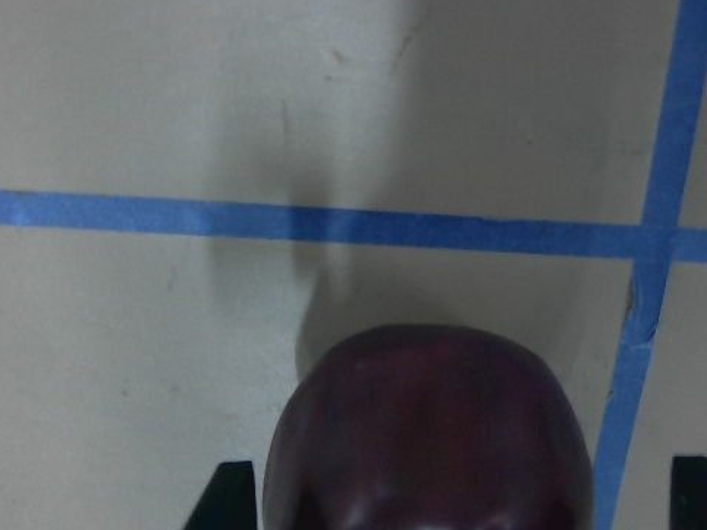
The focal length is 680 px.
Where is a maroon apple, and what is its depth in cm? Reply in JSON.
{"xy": [429, 454], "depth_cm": 13.4}
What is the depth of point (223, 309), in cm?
19.0
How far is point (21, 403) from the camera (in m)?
0.199
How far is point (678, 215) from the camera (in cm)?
18.2
